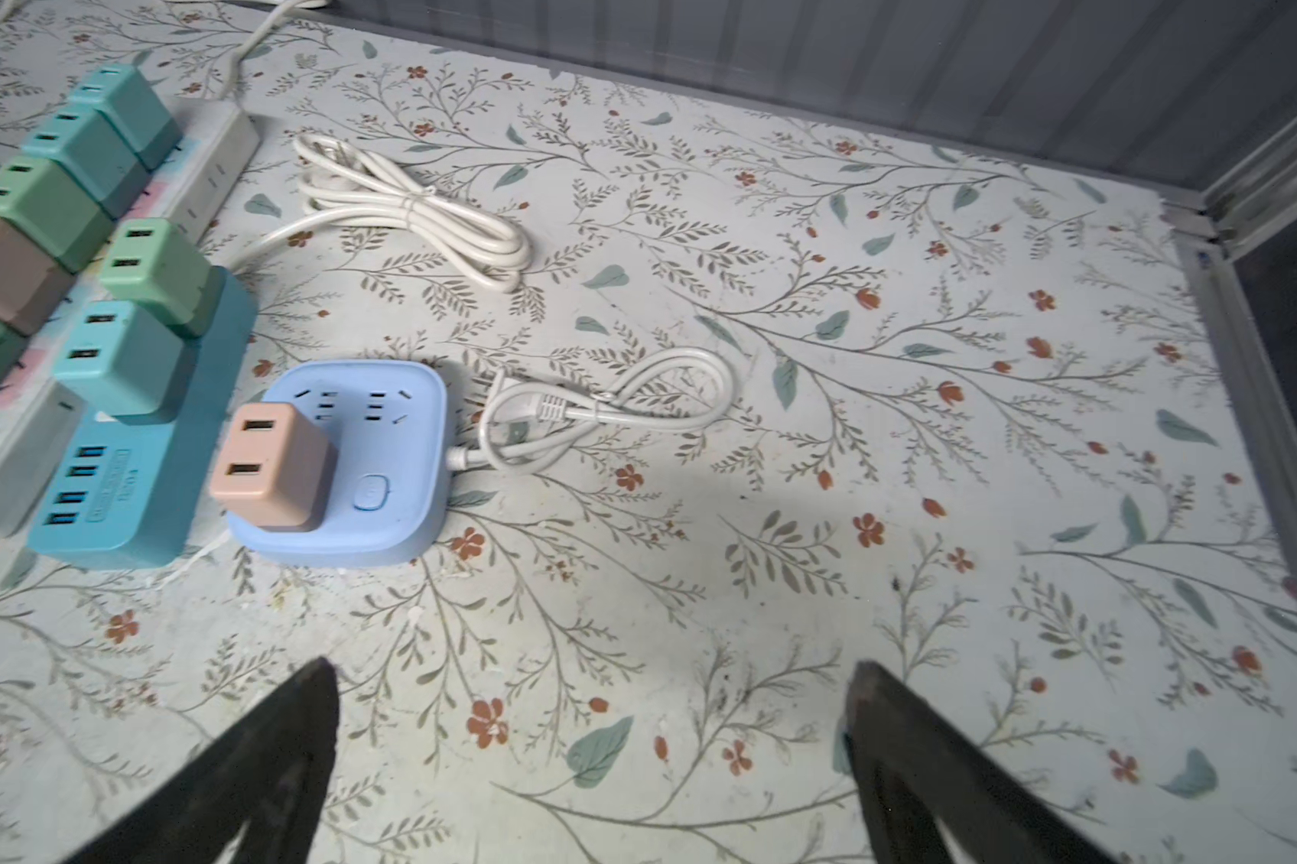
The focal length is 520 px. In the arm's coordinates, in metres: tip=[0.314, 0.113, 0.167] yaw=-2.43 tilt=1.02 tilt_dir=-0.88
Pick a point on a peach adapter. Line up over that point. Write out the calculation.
Peach adapter: at (271, 465)
Going straight down, the gripper lands at: (578, 714)
Error right in the picture ≈ -0.122 m
Error up in the picture ≈ 0.080 m
Picture right, in the arm's axes = (cos(yaw), sin(yaw)) = (cos(-2.43), sin(-2.43)) = (-0.757, -0.653)
Picture up, in the arm's axes = (-sin(yaw), cos(yaw)) = (0.653, -0.757)
Move = error right * picture right + error up * picture up = -0.122 * (-0.757, -0.653) + 0.080 * (0.653, -0.757) = (0.145, 0.019) m
Goal = tip + move = (0.314, 0.113) + (0.145, 0.019) = (0.459, 0.132) m
Length of the move = sqrt(0.145^2 + 0.019^2) = 0.146 m
Lined up to begin with (within 0.02 m)? 0.146 >= 0.02, so no
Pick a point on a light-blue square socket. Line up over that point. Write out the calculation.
Light-blue square socket: at (395, 520)
Going straight down, the gripper lands at: (578, 714)
Error right in the picture ≈ -0.086 m
Error up in the picture ≈ 0.074 m
Picture right, in the arm's axes = (cos(yaw), sin(yaw)) = (cos(-2.43), sin(-2.43)) = (-0.757, -0.653)
Picture up, in the arm's axes = (-sin(yaw), cos(yaw)) = (0.653, -0.757)
Move = error right * picture right + error up * picture up = -0.086 * (-0.757, -0.653) + 0.074 * (0.653, -0.757) = (0.113, 0.000) m
Goal = tip + move = (0.314, 0.113) + (0.113, 0.000) = (0.427, 0.113) m
Length of the move = sqrt(0.113^2 + 0.000^2) = 0.113 m
Lined up to begin with (within 0.02 m)? 0.113 >= 0.02, so no
